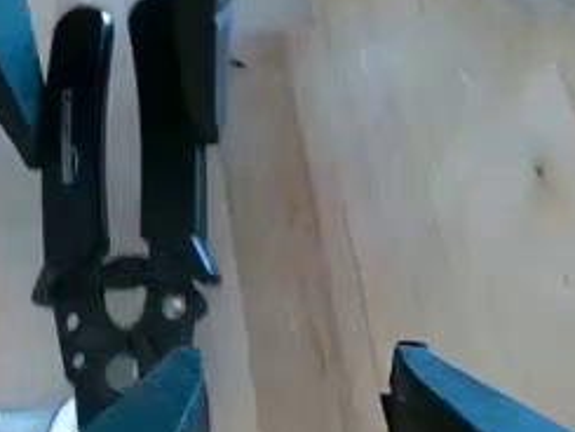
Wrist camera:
Distance to the surface at x=329, y=106 exceeds distance to the surface at x=306, y=334 by how much? (in centimeters)
4.1 cm.

Distance to the surface at x=395, y=76 exceeds distance to the surface at x=109, y=52 by how much? (in centimeters)
6.1 cm.

Distance to the surface at x=292, y=111 exceeds distance to the surface at x=203, y=336 by how much? (in centimeters)
4.2 cm.

How far does the camera sit from the surface at x=381, y=92? (in centimeters)
28.3 cm.

How long would a straight line from the surface at x=292, y=111 to the surface at x=329, y=106 be? (in centimeters)
1.4 cm.

Tell me the distance between the surface at x=381, y=92 and the surface at x=109, y=52. (in centimeters)
10.4 cm.

